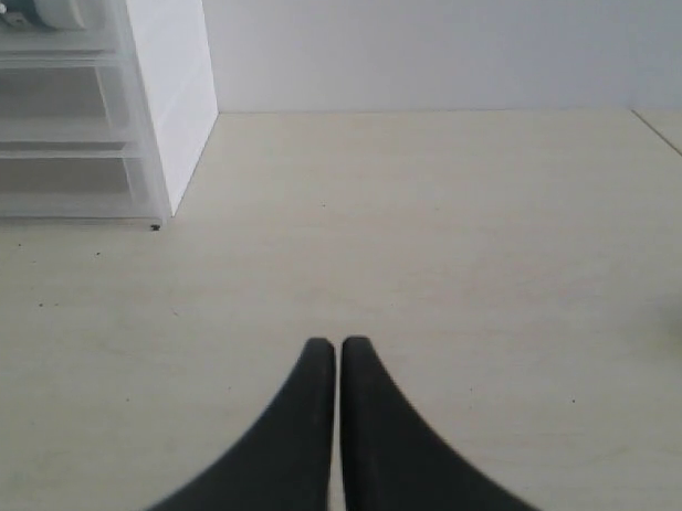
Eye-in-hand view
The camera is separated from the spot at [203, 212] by fifty centimetres.
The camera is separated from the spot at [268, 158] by fifty-eight centimetres.
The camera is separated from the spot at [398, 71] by sixty-three centimetres.
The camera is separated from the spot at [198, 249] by forty-five centimetres.
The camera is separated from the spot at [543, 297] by forty centimetres.
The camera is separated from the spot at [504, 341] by thirty-seven centimetres.
